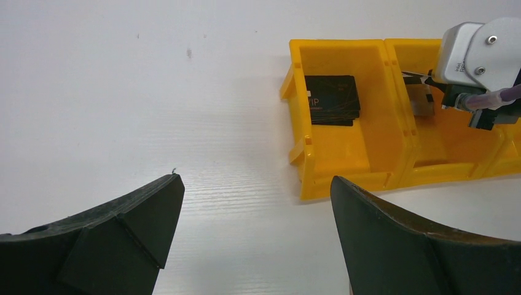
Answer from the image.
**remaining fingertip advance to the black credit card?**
Measured along the approach axis, the fingertips are short of the black credit card by 20.5 cm.

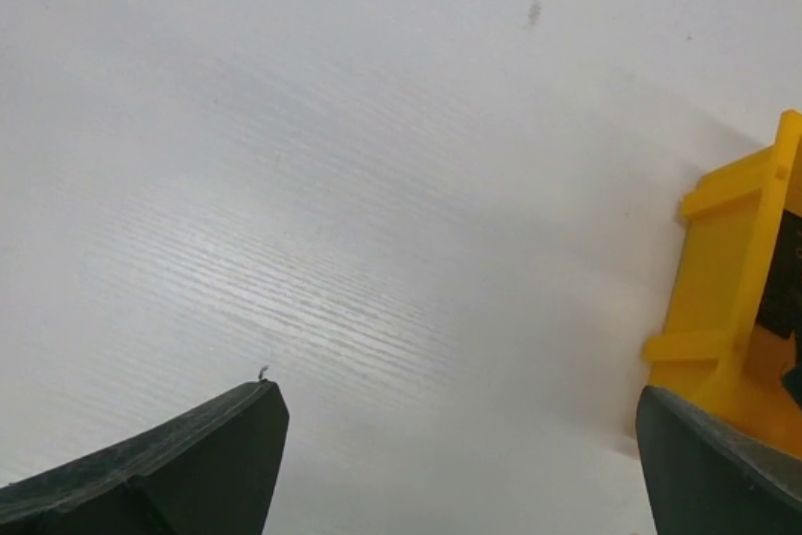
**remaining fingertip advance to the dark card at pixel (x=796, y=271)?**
Measured along the approach axis, the fingertips are short of the dark card at pixel (x=796, y=271) by 19.3 cm.

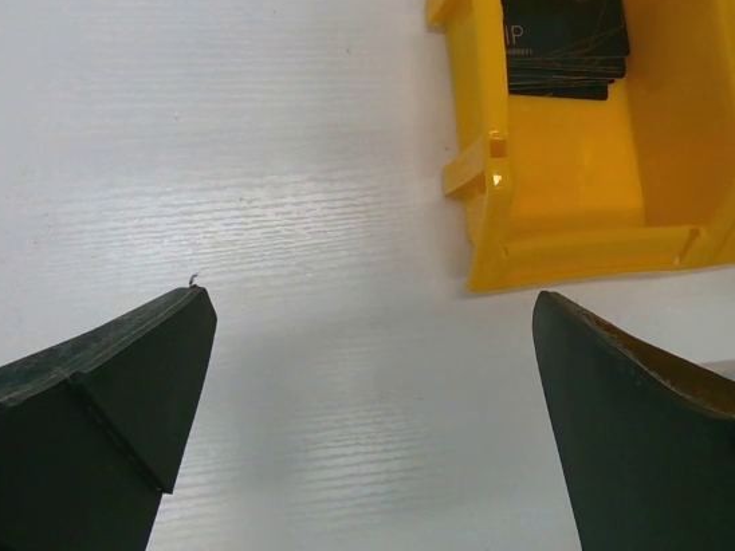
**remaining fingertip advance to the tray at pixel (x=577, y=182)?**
Measured along the approach axis, the fingertips are short of the tray at pixel (x=577, y=182) by 13.5 cm.

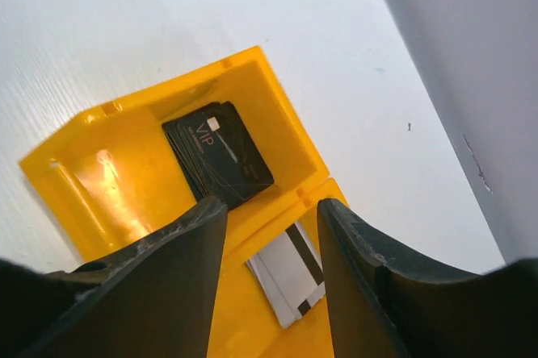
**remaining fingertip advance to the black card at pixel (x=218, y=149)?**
Measured along the approach axis, the fingertips are short of the black card at pixel (x=218, y=149) by 12.6 cm.

